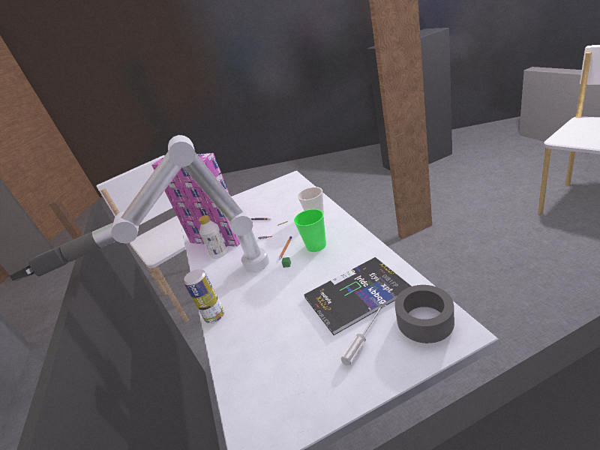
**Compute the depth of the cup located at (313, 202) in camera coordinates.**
112.5 centimeters

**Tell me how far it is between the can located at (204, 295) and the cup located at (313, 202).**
45.8 centimeters

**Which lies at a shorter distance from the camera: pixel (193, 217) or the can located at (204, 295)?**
the can located at (204, 295)

